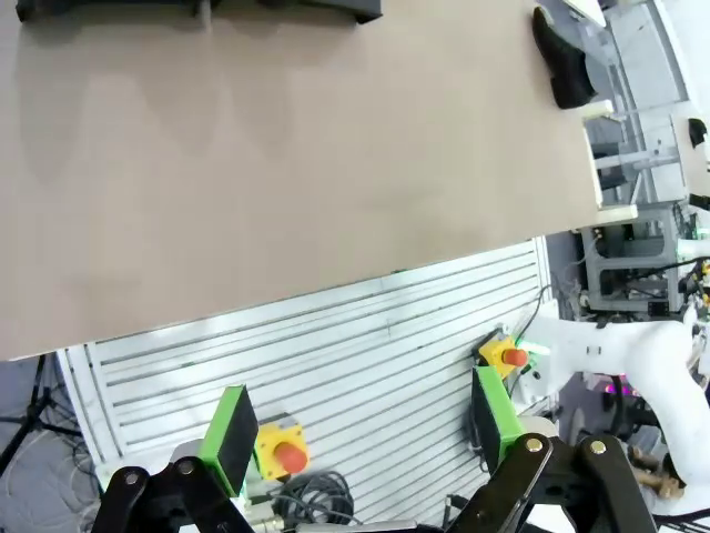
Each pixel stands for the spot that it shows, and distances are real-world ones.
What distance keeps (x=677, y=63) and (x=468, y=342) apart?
3.70m

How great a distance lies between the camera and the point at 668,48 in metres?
2.46

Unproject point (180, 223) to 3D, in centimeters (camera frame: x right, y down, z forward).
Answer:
(-19.9, -5.5, 41.4)

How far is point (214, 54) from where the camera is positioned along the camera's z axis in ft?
1.39

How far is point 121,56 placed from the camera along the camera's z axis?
14.36 inches

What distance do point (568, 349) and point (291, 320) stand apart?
597mm

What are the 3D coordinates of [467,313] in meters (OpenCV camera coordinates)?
(0.228, 0.085, 0.823)

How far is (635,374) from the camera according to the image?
0.64 meters

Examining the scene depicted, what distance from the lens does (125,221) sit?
0.38 meters

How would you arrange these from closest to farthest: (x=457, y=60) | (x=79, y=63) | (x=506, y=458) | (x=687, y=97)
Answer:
1. (x=506, y=458)
2. (x=79, y=63)
3. (x=457, y=60)
4. (x=687, y=97)

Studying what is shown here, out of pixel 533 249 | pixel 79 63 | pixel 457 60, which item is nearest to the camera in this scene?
pixel 79 63

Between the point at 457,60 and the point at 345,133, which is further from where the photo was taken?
the point at 457,60

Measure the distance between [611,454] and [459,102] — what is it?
0.65 m

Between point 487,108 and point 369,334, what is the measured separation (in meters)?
0.46

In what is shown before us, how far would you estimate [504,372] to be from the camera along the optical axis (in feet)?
2.58

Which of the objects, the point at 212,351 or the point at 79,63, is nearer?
the point at 79,63

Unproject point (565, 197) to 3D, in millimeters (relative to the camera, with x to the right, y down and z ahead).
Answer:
(452, -167, 794)

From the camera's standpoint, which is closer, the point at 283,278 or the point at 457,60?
the point at 283,278

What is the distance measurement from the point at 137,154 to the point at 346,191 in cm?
26.8

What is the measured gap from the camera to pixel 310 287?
0.50 metres

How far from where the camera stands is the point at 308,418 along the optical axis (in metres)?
0.64

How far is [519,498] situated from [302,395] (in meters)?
0.60

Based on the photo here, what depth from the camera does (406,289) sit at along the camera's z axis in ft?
2.43
